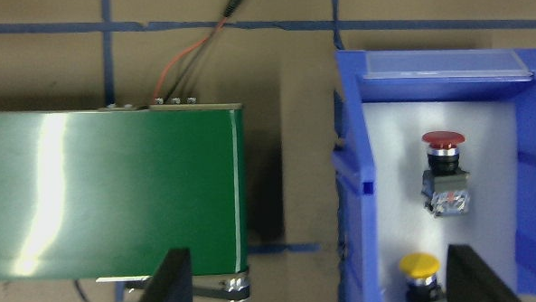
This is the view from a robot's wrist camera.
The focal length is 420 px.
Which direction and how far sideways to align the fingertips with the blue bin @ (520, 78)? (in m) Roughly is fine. 0.20 meters to the right.
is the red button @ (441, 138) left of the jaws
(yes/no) No.
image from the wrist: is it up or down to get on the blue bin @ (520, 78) Up.
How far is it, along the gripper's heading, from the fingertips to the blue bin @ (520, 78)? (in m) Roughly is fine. Approx. 0.23 meters.
